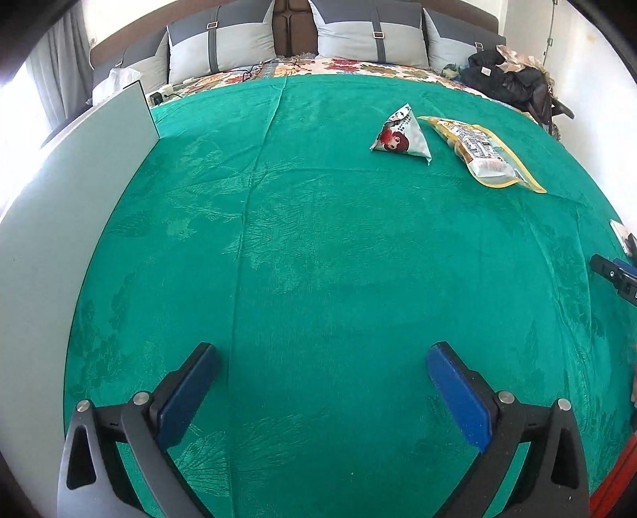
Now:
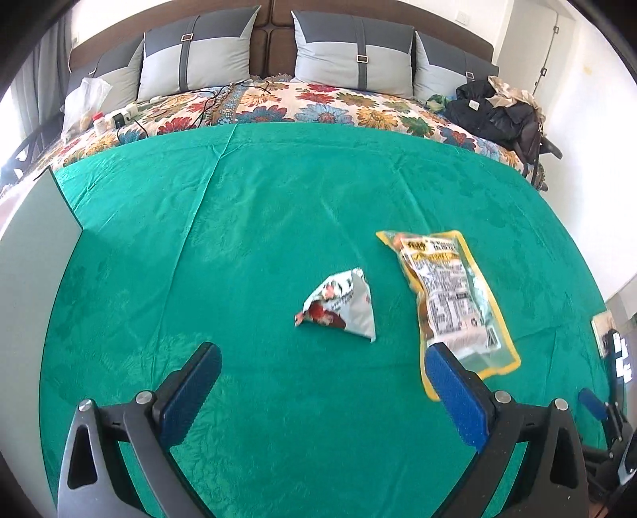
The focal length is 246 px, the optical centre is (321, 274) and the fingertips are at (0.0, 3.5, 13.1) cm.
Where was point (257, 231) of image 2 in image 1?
[329, 116]
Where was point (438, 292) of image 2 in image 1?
[469, 137]
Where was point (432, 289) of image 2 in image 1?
[464, 136]
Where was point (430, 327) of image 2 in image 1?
[468, 154]
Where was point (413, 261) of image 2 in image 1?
[446, 126]
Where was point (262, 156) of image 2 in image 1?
[318, 88]
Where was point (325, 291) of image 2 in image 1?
[392, 119]
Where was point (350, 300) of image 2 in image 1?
[410, 122]
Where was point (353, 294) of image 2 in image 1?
[410, 119]
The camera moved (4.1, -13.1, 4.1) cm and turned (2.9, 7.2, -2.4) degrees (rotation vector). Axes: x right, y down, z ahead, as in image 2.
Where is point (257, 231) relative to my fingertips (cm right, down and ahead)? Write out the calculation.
Same point in image 1: (329, 116)
Lens distortion: too large to triangulate
Estimated depth ≈ 20.7 cm
Right of the camera ≈ -5.6 cm
Down from the camera ≈ -3.8 cm
Offset = (right, down, depth) - fingertips = (-5.6, -3.8, 20.7) - (0.0, 3.5, 13.1) = (-5.6, -7.3, 7.6) cm
Between the fingers? no
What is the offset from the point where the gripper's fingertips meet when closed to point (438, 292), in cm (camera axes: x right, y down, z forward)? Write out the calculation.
Same point in image 1: (469, 137)
Lens distortion: too large to triangulate
Estimated depth ≈ 16.4 cm
Right of the camera ≈ 8.5 cm
Down from the camera ≈ 1.3 cm
Offset = (right, down, depth) - fingertips = (8.5, 1.3, 16.4) - (0.0, 3.5, 13.1) = (8.5, -2.2, 3.3) cm
Between the fingers? no
